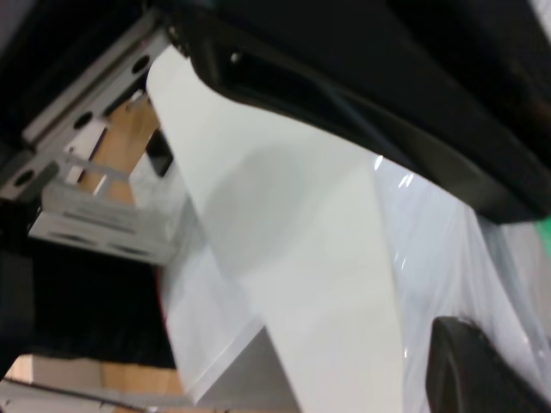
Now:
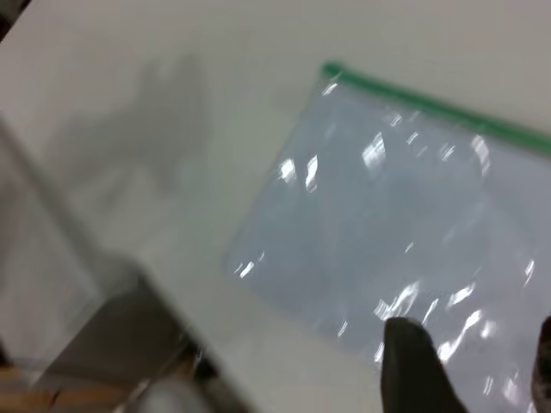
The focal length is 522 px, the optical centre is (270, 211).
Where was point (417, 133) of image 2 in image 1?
out of view
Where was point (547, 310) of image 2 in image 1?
out of view
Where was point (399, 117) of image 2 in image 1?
out of view
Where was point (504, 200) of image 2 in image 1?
out of view
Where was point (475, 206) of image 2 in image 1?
out of view
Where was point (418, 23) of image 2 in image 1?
out of view
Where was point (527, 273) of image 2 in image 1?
out of view
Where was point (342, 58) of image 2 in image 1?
out of view
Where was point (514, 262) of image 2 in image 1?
out of view
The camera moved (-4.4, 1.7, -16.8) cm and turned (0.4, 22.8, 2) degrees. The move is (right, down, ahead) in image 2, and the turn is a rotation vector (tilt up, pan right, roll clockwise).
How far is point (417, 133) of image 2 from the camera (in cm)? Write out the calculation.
Match in image 1: out of view, so can't triangulate
Estimated depth ~ 46.3 cm
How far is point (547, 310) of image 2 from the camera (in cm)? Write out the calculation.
Match in image 1: out of view, so can't triangulate
Estimated depth ~ 36.3 cm
